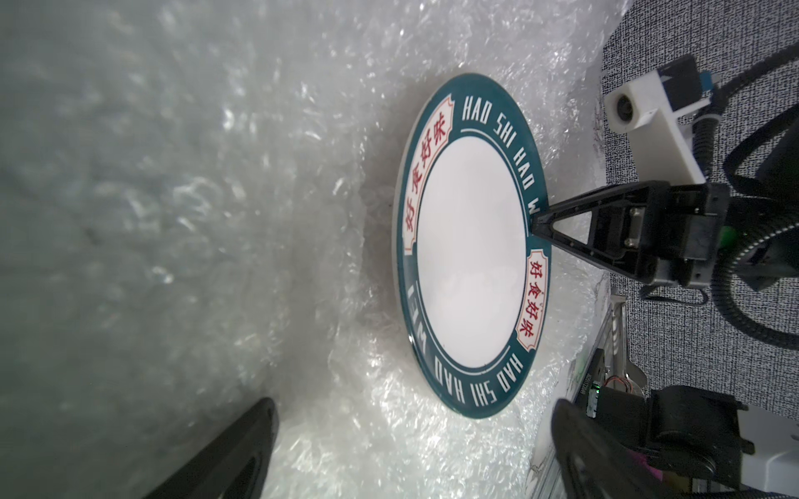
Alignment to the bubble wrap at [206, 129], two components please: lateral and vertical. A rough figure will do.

55 millimeters left, then 82 millimeters up

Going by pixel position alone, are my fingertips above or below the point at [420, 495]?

above

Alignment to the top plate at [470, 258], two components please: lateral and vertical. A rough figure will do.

39 millimeters right, then 9 millimeters up

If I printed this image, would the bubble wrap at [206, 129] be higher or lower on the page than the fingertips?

higher

